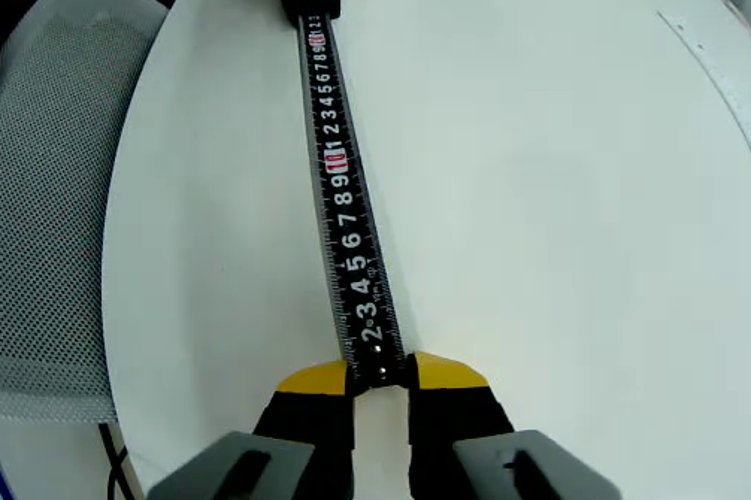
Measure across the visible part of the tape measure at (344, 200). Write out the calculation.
Actual size ≈ 2.3 cm
Opposite edges: (317, 206), (368, 195)
Size in pixels = √((368 - 317)² + (206 - 195)²) = 52 px
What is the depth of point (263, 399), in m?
0.123
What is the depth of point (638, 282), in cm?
12.7
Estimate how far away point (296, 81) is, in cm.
18.6
